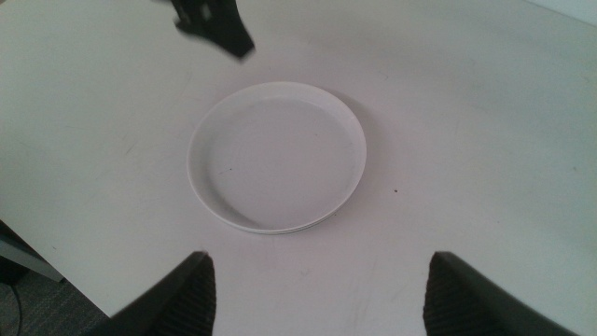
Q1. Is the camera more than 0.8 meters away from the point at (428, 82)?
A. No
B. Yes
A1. A.

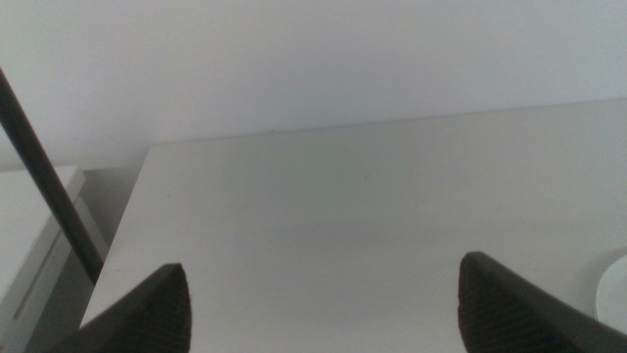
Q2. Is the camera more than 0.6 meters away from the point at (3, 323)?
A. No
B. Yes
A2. A.

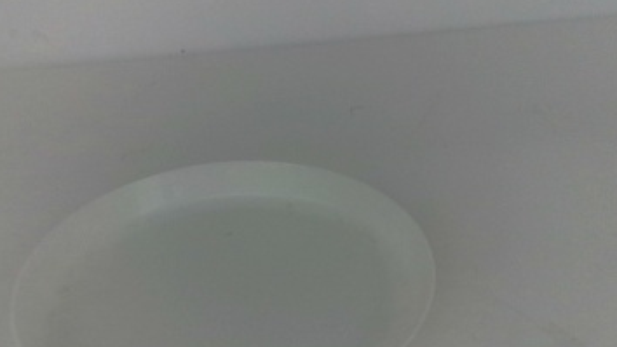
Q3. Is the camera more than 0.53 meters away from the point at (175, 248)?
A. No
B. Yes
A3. A.

